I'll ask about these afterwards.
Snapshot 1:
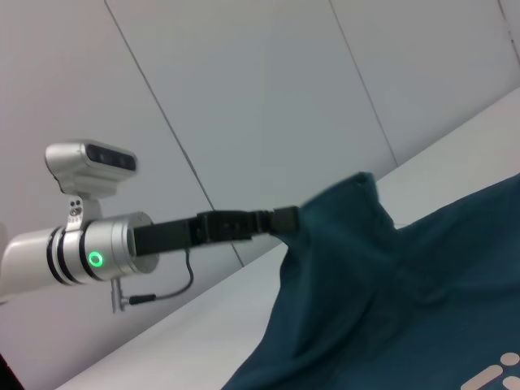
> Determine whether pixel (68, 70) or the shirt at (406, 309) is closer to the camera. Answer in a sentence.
Comparing pixel (68, 70) with the shirt at (406, 309), the nearer to the camera is the shirt at (406, 309).
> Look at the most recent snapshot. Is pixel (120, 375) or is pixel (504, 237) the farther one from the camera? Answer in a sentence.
Checking pixel (120, 375) against pixel (504, 237), the farther from the camera turns out to be pixel (120, 375).
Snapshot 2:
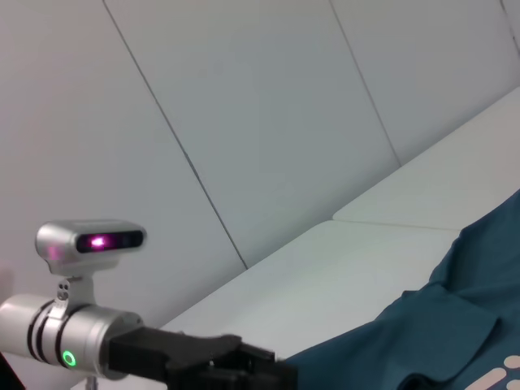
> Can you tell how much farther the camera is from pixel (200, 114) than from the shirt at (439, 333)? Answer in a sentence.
Depth-wise, pixel (200, 114) exceeds the shirt at (439, 333) by 42.1 centimetres.
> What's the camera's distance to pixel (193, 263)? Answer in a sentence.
The range from the camera to pixel (193, 263) is 87.4 centimetres.
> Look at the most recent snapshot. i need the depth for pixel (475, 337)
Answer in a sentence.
Along the camera's viewing axis, pixel (475, 337) is 41.4 centimetres out.
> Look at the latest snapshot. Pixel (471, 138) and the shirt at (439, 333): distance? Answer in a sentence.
The direct distance between pixel (471, 138) and the shirt at (439, 333) works out to 60.9 centimetres.
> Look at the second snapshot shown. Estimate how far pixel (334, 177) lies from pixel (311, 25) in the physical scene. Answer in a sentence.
Between pixel (311, 25) and pixel (334, 177), the distance is 29.5 centimetres.
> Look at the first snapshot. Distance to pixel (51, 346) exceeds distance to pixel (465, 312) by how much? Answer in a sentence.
The camera's distance to pixel (51, 346) is greater than its distance to pixel (465, 312) by 35.0 centimetres.
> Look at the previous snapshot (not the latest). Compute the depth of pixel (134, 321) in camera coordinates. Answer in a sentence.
Seen from the camera, pixel (134, 321) lies at a depth of 83.6 centimetres.
